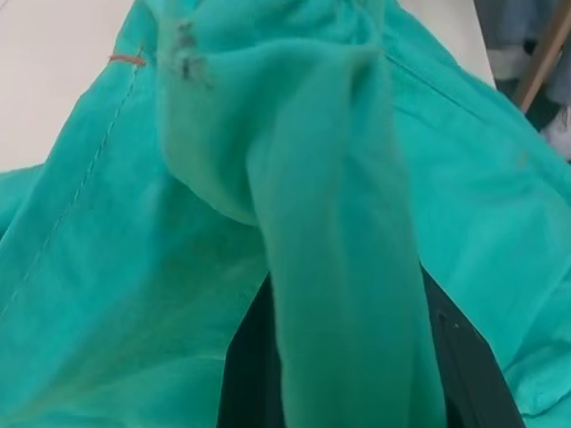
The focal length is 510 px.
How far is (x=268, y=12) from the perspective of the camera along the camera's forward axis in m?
0.077

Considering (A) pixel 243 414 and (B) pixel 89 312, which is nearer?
(A) pixel 243 414

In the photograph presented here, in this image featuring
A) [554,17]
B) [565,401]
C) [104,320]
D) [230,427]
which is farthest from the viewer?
[554,17]

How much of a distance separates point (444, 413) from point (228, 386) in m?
0.028

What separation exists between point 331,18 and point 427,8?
0.350 metres

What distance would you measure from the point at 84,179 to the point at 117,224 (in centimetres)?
1.2

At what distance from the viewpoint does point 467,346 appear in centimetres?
7.0

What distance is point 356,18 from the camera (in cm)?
8.4

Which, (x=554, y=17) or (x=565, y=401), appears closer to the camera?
(x=565, y=401)

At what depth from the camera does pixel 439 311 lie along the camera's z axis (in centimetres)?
7.4

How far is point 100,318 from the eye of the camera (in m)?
0.099

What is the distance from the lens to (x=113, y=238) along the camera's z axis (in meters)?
0.105

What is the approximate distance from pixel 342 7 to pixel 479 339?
57mm

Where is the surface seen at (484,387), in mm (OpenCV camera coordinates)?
(25, 22, 65)

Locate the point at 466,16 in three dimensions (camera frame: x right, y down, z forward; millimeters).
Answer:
(141, -154, 384)

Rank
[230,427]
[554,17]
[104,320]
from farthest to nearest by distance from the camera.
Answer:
[554,17]
[104,320]
[230,427]

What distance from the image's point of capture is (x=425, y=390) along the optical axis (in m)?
0.066

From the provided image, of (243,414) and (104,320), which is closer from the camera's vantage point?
(243,414)

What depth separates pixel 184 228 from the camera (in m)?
0.097

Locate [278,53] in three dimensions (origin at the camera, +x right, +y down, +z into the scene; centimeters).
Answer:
(-0.1, -2.2, 6.7)

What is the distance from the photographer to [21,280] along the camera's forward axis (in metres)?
0.105
